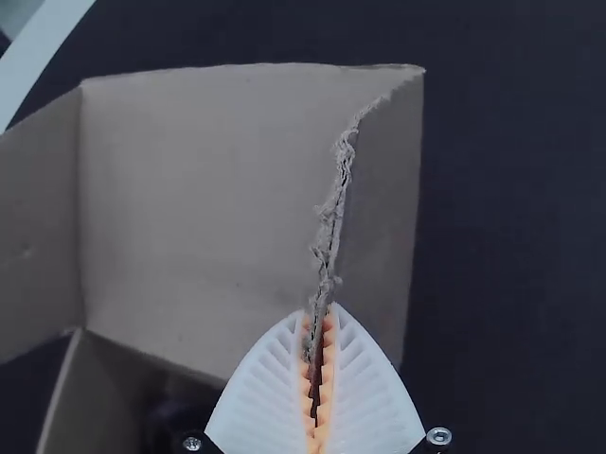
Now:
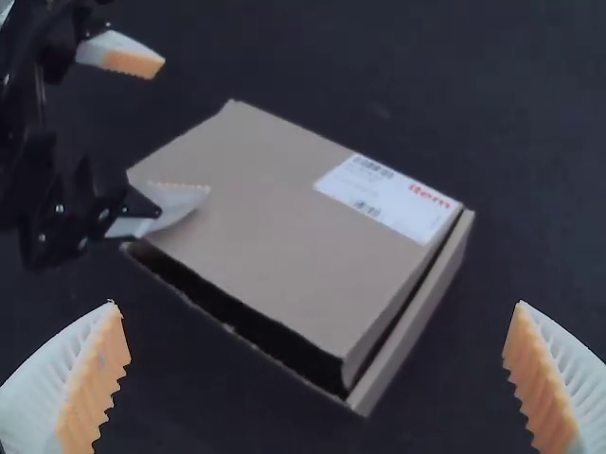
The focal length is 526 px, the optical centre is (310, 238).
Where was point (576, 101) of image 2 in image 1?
[544, 171]
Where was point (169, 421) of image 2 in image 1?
out of view
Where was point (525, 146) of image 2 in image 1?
[485, 268]
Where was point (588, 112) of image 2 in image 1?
[564, 181]
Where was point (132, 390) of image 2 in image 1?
out of view
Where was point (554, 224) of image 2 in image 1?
[543, 371]
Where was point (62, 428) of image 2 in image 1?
on the gripper
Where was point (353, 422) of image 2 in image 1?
out of view
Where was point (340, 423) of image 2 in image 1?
out of view
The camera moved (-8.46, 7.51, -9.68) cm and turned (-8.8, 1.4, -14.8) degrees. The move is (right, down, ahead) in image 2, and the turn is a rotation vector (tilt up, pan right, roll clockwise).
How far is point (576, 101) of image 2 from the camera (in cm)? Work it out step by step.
Same point in image 1: (544, 171)
Lens distortion: too large to triangulate
Depth ≈ 40.7 cm
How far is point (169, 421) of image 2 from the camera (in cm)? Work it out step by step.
Same point in image 1: out of view, so can't triangulate
Depth ≈ 35.6 cm
